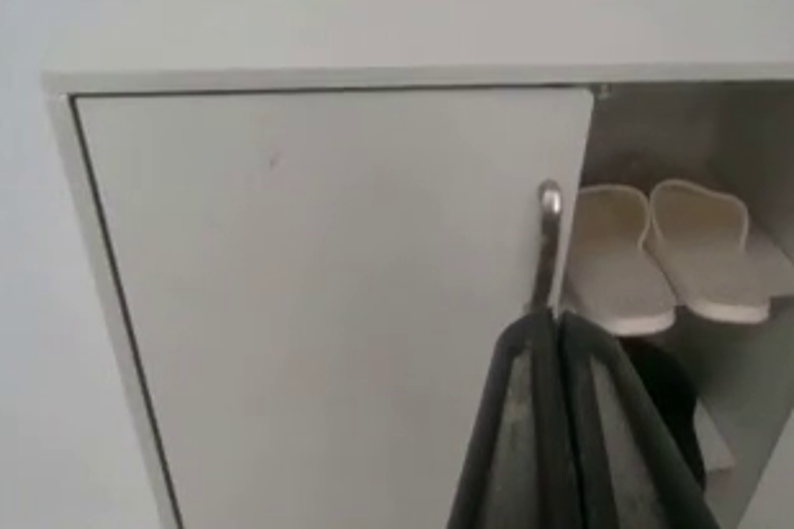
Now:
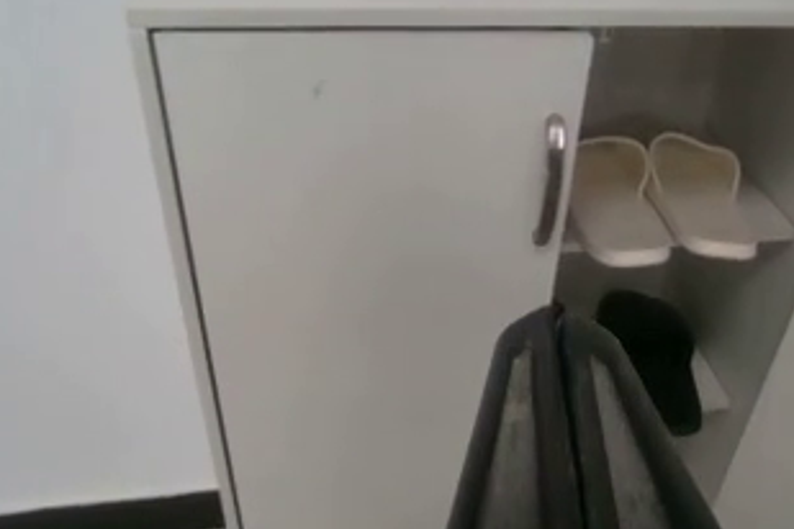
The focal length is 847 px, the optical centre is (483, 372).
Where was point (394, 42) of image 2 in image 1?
[364, 103]
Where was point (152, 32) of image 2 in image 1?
[75, 98]
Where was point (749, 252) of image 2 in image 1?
[761, 315]
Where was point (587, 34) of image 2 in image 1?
[585, 91]
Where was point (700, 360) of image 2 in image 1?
[703, 417]
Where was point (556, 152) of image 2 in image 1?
[551, 217]
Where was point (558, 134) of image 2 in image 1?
[554, 199]
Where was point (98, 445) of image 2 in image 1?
[56, 503]
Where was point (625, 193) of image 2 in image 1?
[624, 247]
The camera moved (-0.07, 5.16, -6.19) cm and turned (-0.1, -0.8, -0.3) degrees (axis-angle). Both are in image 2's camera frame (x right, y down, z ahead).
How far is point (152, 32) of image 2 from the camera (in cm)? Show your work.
Match in image 1: (75, 98)
Lens distortion: small
Without the rotation = (75, 98) rotated by (0.1, 0.8, 0.3) degrees = (91, 96)
Disparity in y = 96 - 32 = 64 px
Pixels from centre = 96 - 372 = -276 px
Depth = (focal length · move down - pixels from centre · move ahead) / disparity = (847 · 5.16 - (-276) · (-6.19)) / 64 = (4370.52 - 1708.44) / 64 = 2662.08 / 64 = 41.6 cm
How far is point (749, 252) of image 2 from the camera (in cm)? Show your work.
Match in image 1: (761, 315)
Lens distortion: small
Without the rotation = (761, 315) rotated by (0.1, 0.8, 0.3) degrees = (774, 315)
Disparity in y = 315 - 252 = 63 px
Pixels from centre = 315 - 372 = -57 px
Depth = (focal length · move down - pixels from centre · move ahead) / disparity = (847 · 5.16 - (-57) · (-6.19)) / 63 = (4370.52 - 352.83) / 63 = 4017.69 / 63 = 63.8 cm
